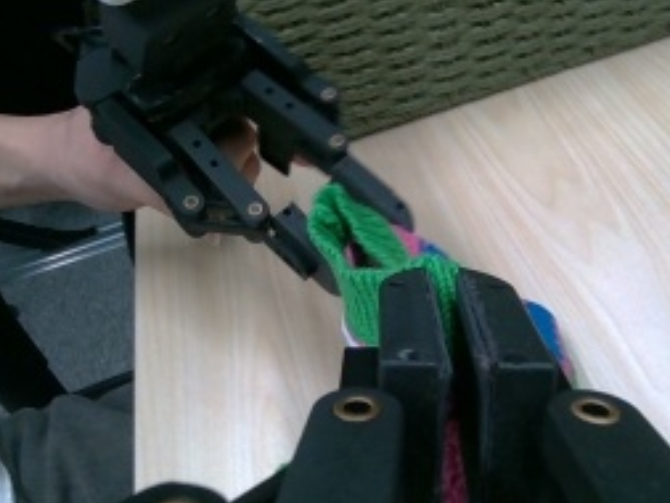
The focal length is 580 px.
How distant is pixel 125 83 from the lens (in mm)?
216

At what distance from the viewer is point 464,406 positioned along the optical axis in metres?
0.08

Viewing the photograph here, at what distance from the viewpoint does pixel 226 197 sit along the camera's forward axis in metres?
0.21

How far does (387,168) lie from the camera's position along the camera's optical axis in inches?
13.90

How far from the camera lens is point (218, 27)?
9.01 inches

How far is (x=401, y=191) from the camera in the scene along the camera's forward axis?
1.106 feet

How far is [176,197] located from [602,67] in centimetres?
28.8

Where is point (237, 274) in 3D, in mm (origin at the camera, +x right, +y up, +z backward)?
(-54, -13, -331)

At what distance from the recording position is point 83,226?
1403 millimetres

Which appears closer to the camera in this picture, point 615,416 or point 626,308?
point 615,416

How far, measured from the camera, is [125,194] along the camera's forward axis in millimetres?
282

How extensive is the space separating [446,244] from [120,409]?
0.873ft

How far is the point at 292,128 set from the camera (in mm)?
236

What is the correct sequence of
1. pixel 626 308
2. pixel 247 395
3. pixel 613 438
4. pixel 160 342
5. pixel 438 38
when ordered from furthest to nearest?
pixel 438 38, pixel 160 342, pixel 247 395, pixel 626 308, pixel 613 438

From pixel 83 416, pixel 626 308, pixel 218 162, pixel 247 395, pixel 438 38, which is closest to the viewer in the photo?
pixel 218 162

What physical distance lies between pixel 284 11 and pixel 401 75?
0.258ft

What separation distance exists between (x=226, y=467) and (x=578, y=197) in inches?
8.75

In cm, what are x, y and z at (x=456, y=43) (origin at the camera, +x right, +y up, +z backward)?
(7.3, 12.3, -34.1)

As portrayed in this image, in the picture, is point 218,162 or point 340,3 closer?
point 218,162

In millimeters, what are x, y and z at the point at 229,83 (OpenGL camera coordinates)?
(-42, 68, -240)

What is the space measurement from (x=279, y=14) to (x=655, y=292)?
0.23m

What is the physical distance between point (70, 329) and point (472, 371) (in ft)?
4.12

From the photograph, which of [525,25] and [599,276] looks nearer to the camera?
[599,276]
